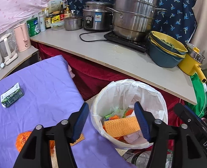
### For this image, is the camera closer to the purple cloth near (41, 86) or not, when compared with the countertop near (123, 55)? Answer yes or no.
yes

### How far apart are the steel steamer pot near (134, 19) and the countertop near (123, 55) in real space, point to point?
Roughly 8.6 in.

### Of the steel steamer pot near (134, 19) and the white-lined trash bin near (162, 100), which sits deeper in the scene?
The steel steamer pot lies farther out.

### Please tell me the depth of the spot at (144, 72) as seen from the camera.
Around 15.2 in.

